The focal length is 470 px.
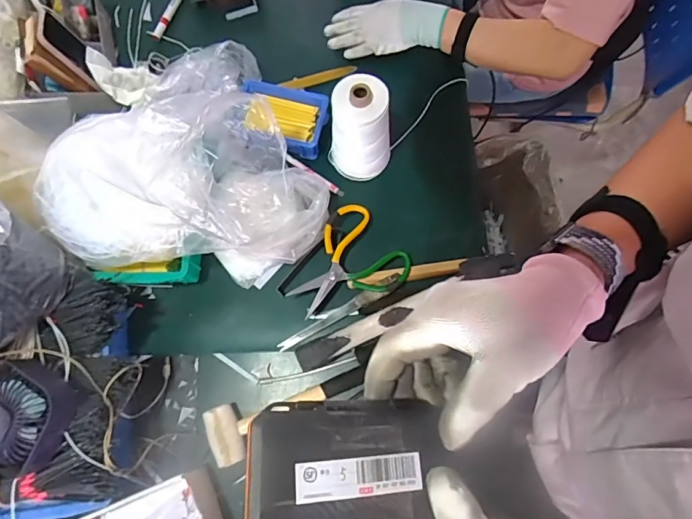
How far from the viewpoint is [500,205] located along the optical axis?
1.44 meters

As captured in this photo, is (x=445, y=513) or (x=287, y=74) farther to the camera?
(x=287, y=74)

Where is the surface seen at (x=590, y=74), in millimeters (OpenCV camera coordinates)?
(592, -448, 1127)

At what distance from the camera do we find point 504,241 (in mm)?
1456

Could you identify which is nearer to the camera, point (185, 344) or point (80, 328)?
point (80, 328)

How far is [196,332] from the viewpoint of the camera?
28.45 inches

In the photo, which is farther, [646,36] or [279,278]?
[646,36]

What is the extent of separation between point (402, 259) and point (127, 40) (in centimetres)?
66.8

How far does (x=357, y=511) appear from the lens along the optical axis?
258 mm

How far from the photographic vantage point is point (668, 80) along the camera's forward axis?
102.9cm

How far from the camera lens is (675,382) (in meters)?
0.30

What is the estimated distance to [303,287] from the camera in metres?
0.71

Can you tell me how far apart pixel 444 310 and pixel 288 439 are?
0.12 m

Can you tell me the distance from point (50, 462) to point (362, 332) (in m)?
0.43

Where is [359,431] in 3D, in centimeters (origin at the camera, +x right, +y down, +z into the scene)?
(0.8, 10.2, 27.5)

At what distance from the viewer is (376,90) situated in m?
0.65

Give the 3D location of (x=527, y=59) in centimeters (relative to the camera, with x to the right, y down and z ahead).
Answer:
(29.2, -32.1, 74.9)

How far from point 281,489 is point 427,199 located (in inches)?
23.89

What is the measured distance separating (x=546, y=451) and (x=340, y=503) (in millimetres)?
388

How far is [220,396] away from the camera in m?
0.71

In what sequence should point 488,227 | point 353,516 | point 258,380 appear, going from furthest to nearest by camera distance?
point 488,227 > point 258,380 > point 353,516

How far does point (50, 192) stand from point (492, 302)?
0.60 metres

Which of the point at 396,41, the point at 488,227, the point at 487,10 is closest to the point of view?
the point at 396,41
